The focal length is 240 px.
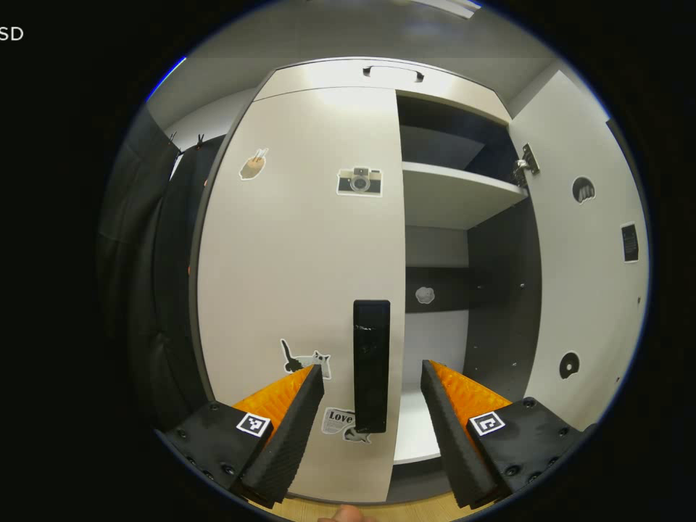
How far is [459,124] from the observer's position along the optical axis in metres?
0.330

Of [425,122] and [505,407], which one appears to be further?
[425,122]

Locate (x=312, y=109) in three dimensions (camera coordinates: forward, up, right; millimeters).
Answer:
(267, 250, -57)

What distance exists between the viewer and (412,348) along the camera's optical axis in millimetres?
464

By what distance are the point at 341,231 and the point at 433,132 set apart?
338 mm

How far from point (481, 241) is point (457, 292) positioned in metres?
0.140

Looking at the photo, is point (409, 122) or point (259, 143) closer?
point (259, 143)

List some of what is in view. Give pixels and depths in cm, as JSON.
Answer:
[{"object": "white shelf", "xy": [457, 192], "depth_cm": 31.9}, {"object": "cabinet", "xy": [465, 239], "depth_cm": 49.2}]

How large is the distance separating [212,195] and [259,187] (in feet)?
0.238

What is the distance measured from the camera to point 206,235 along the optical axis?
0.821 ft

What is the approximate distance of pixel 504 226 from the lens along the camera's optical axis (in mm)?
357

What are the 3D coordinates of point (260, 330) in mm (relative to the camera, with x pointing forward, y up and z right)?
(238, -88, -100)

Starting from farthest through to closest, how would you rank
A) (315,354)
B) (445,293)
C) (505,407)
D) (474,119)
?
(445,293)
(474,119)
(315,354)
(505,407)

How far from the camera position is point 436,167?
10.85 inches

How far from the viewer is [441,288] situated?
0.481 metres

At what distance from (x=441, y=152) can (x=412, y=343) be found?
1.621 ft

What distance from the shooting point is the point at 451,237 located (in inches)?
19.51

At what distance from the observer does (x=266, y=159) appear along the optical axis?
0.848 feet
